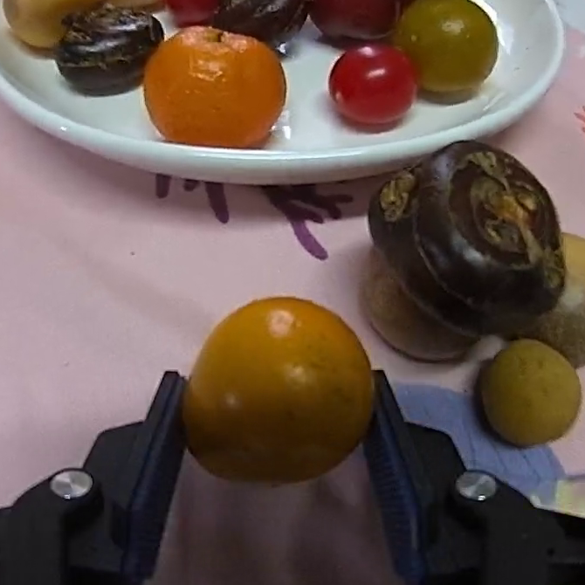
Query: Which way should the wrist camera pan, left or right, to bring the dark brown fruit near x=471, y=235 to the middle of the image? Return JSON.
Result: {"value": "right"}
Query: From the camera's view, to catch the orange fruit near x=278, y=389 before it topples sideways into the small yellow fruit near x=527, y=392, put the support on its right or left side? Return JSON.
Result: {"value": "right"}
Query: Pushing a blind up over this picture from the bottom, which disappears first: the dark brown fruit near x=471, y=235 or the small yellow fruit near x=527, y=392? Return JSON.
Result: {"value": "the small yellow fruit"}
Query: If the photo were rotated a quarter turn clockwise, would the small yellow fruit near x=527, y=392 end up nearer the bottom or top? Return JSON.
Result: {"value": "bottom"}
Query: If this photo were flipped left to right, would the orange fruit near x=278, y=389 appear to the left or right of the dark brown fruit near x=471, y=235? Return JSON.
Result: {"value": "right"}
